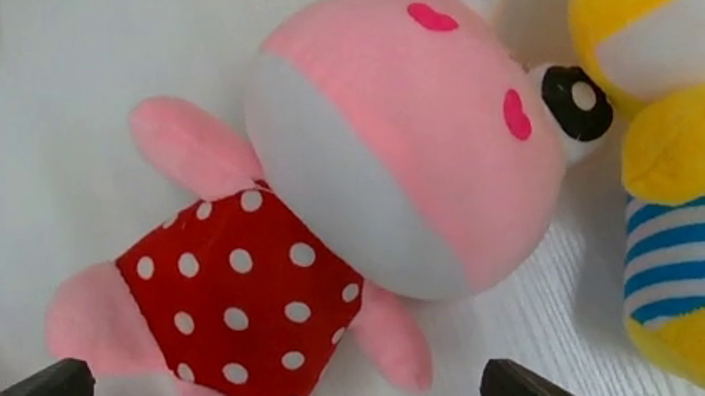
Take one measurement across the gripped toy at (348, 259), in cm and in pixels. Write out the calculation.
Real size ~ 12.2 cm
Edges: (246, 82), (422, 388)
Apparent size = sqrt((422 - 246)**2 + (388 - 82)**2) = 353 px
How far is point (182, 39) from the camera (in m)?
0.29
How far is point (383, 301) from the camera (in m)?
0.23
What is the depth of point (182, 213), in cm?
23.3
